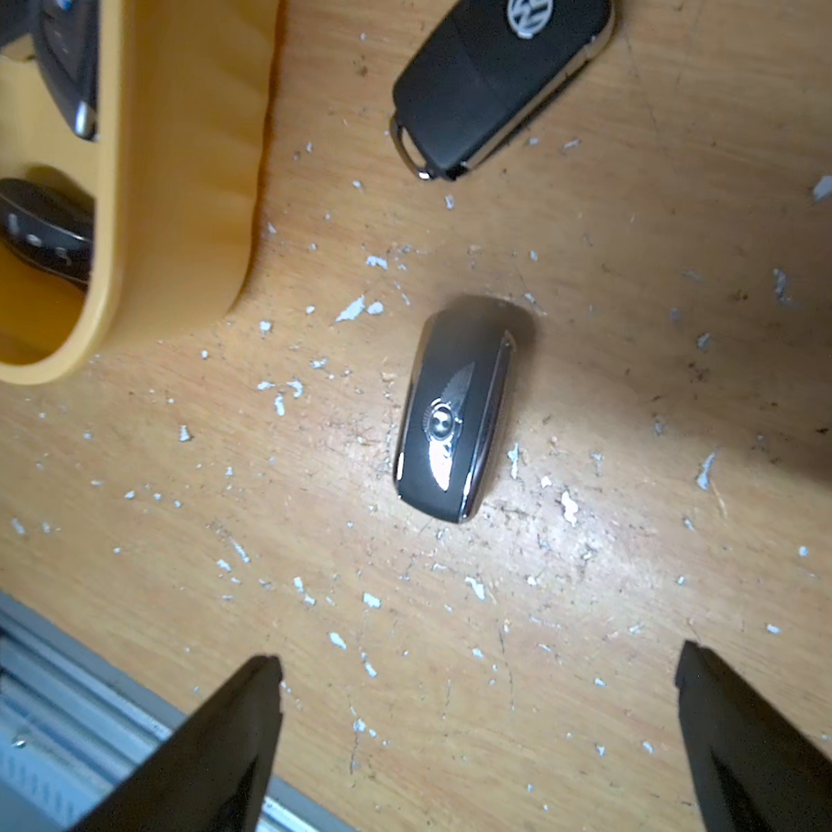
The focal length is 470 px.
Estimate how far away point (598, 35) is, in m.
0.123
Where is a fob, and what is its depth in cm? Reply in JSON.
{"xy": [46, 229], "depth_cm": 18.7}
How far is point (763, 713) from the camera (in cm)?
6.9
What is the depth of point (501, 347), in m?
0.147
